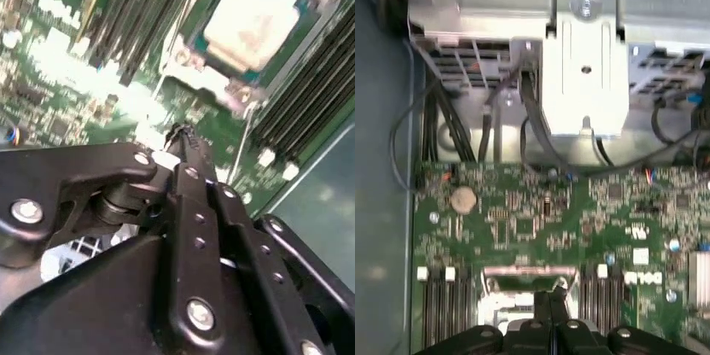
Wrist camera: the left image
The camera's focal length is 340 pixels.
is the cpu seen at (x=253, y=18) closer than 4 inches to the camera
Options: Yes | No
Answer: No
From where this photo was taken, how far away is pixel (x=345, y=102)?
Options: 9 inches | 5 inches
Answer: 9 inches
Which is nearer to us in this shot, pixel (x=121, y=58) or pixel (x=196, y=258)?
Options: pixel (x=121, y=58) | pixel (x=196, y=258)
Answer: pixel (x=196, y=258)
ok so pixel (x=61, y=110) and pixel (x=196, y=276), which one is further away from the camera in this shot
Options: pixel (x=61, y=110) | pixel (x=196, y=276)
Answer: pixel (x=61, y=110)
